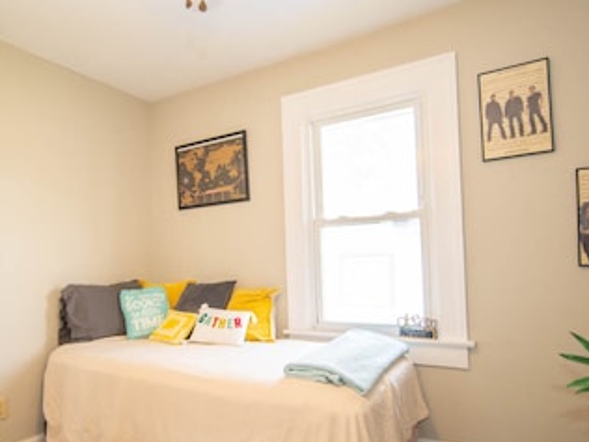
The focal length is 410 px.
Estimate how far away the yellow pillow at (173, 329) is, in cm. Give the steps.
Edge pixels: (148, 337), (197, 315)
True size: about 34.0 cm
Size in the image = sqrt((197 - 148)^2 + (337 - 315)^2) = 54 px
Depth = focal length * true size / size in the image = 410 * 34.0 / 54 = 258.1 cm
